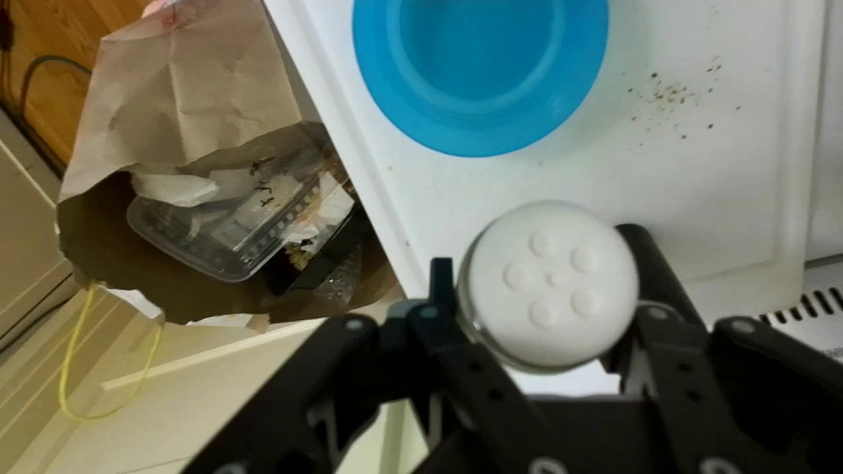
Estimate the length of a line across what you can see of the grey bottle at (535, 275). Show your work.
True size ≈ 4.0 cm
Endpoints: (480, 234), (619, 338)
Apparent size = sqrt((619 - 480)^2 + (338 - 234)^2) = 174 px
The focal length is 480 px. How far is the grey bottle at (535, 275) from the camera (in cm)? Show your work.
Distance from the camera = focal length * true size / apparent size = 480 * 4.0 / 174 = 11.0 cm
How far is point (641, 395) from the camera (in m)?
0.10
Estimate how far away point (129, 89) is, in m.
0.48
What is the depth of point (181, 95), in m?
0.47
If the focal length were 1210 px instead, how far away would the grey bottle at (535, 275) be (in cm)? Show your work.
Distance from the camera = focal length * true size / apparent size = 1210 * 4.0 / 174 = 27.8 cm
